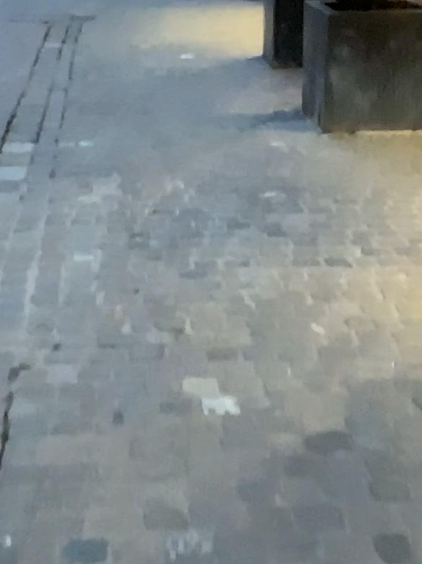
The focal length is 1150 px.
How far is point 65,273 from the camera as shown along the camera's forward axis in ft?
11.9

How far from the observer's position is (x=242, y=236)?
3980 mm

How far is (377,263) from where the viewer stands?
3.75 meters

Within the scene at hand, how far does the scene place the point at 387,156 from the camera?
16.3 ft

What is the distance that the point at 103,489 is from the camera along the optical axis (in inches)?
95.3

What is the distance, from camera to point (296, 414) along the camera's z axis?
2756 millimetres

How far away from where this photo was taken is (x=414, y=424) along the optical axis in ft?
8.91
